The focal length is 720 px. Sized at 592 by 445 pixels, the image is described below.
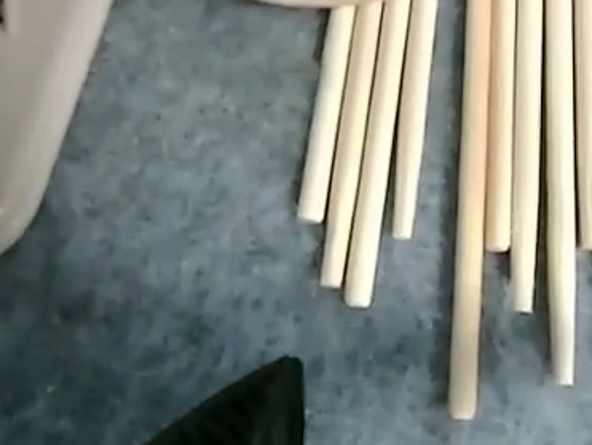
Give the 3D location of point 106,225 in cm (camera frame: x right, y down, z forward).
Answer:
(-3.9, 0.1, 15.1)

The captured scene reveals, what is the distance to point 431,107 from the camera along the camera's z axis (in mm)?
158

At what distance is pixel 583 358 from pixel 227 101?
0.307ft

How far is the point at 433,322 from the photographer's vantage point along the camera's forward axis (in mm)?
148

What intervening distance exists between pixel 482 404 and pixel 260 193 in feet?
0.209

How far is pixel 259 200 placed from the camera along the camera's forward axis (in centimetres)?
15.3

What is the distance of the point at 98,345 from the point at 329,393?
47 mm

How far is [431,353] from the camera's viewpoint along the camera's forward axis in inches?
5.78

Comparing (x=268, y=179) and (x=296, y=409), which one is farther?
(x=268, y=179)

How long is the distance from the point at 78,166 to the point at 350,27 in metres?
0.065

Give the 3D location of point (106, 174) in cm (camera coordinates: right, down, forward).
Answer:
(-3.9, -1.0, 15.4)

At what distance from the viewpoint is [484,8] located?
0.158 meters

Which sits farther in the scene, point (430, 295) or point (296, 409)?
point (430, 295)

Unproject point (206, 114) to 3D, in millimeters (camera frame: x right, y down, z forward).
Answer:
(-19, -23, 157)

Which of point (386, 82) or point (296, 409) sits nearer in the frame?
point (296, 409)

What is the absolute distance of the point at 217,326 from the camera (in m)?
0.147

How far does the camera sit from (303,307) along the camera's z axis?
0.148 m

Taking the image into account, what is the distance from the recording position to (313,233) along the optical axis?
0.497 ft

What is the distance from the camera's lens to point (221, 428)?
106mm

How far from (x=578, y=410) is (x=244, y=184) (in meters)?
0.084

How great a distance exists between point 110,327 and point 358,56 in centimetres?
7.7
